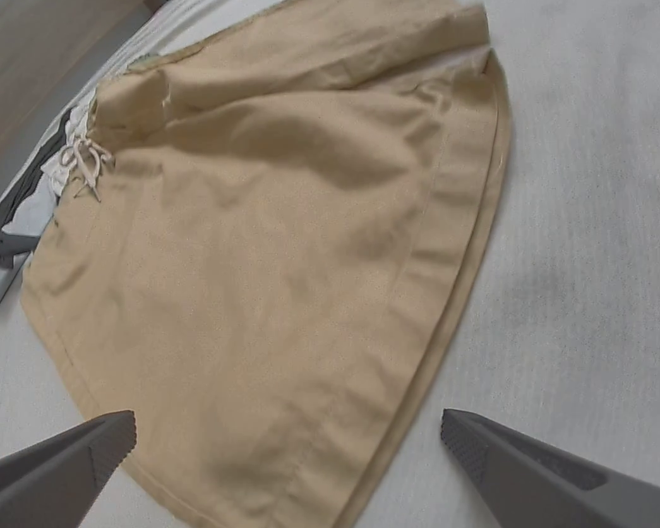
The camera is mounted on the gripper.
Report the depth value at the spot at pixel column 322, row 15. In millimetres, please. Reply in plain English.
261 millimeters from the camera.
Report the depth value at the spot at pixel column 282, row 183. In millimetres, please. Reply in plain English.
174 millimeters from the camera.
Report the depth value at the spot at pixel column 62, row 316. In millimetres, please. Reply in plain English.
218 millimeters from the camera.
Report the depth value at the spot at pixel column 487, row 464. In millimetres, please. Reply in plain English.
70 millimeters from the camera.
